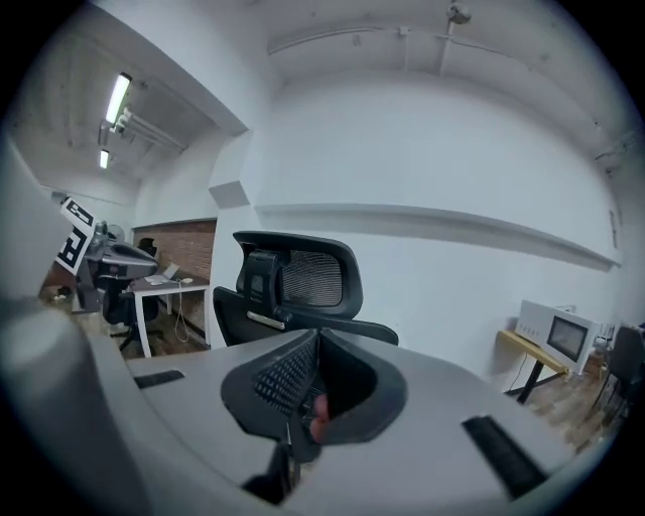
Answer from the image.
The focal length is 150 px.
Q: From the camera, how far is the spot at pixel (299, 150)? Measure in cm. Roughly is fine. Reply in plain English.
A: In camera coordinates, the spot at pixel (299, 150) has a depth of 105 centimetres.
Q: From the camera, how far is the chair at (297, 277)? Measure in cm. Roughly is fine. Reply in plain English.
A: In camera coordinates, the chair at (297, 277) has a depth of 31 centimetres.
Q: From the camera, how far is the spot at pixel (378, 314)? Measure in cm. Roughly is fine. Reply in plain English.
A: In camera coordinates, the spot at pixel (378, 314) has a depth of 97 centimetres.
Q: From the camera, how far is the spot at pixel (295, 194)? Measure in cm. Roughly is fine. Reply in plain English.
A: In camera coordinates, the spot at pixel (295, 194) has a depth of 104 centimetres.
Q: From the camera, how far is the spot at pixel (231, 312)? Measure in cm. Roughly is fine. Reply in plain English.
A: In camera coordinates, the spot at pixel (231, 312) has a depth of 38 centimetres.
Q: From the camera, how far is the spot at pixel (436, 312)? Measure in cm. Roughly is fine. Reply in plain English.
A: In camera coordinates, the spot at pixel (436, 312) has a depth of 86 centimetres.
Q: distance from camera to the spot at pixel (388, 256)? Measure in cm. Roughly is fine. Reply in plain English.
A: The z-distance from the camera to the spot at pixel (388, 256) is 98 centimetres.
